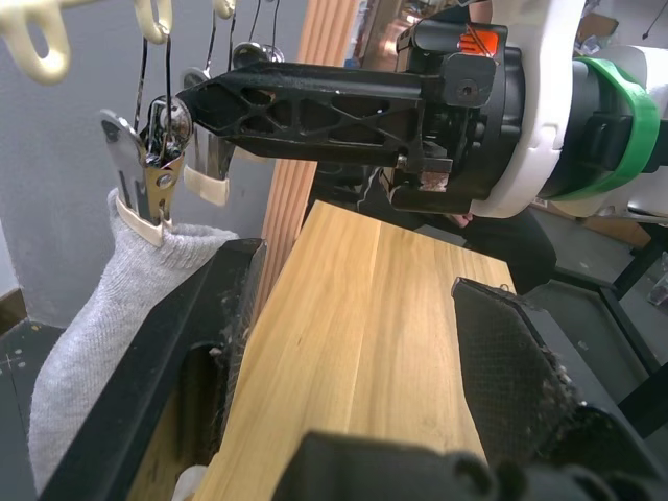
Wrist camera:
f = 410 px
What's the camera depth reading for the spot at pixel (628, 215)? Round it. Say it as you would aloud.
fourteen centimetres
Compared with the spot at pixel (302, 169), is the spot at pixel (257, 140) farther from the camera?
no
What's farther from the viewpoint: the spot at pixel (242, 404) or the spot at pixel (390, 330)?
the spot at pixel (390, 330)
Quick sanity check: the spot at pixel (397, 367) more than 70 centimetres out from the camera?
no
